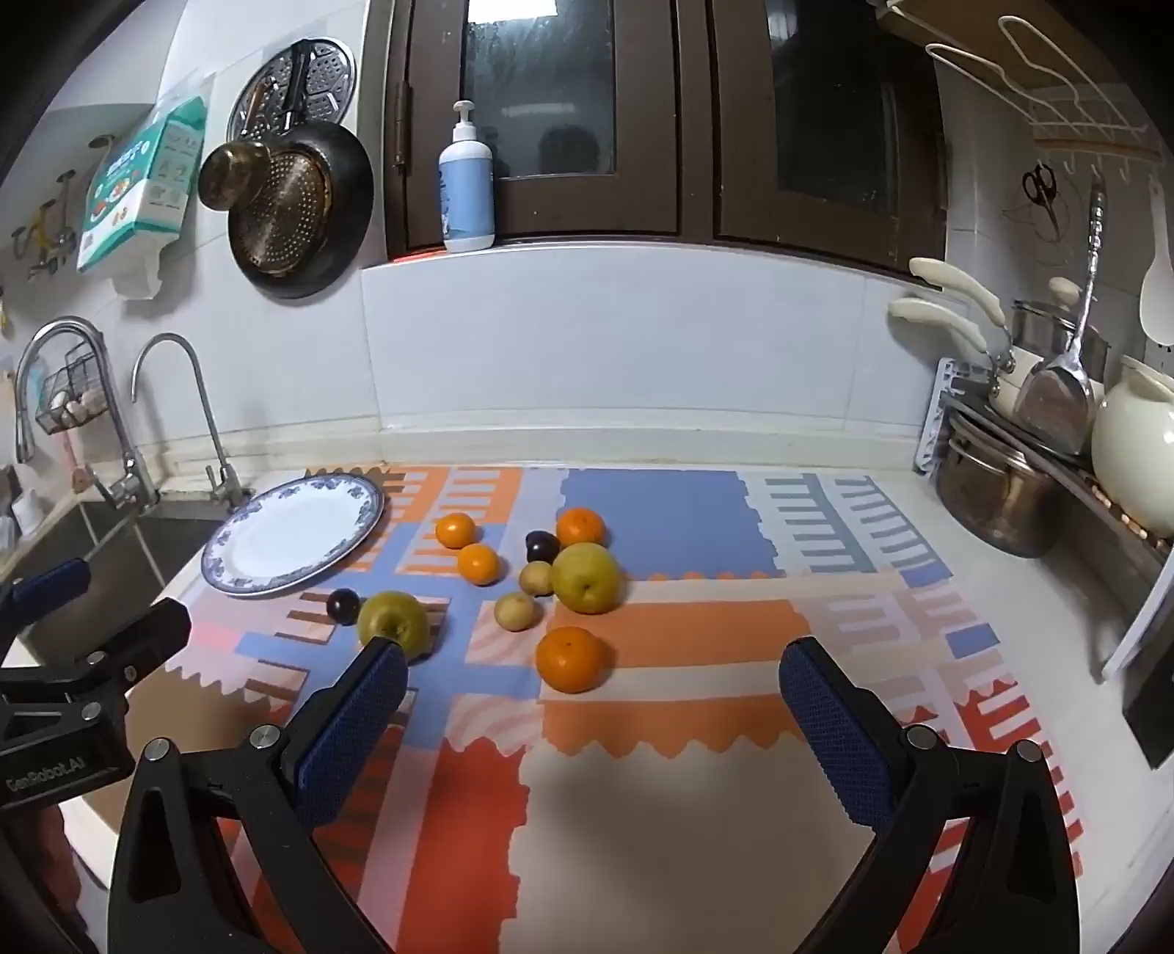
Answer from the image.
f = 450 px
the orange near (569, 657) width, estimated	1.6 inches
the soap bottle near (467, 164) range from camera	14.4 inches
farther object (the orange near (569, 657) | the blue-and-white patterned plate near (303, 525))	the blue-and-white patterned plate
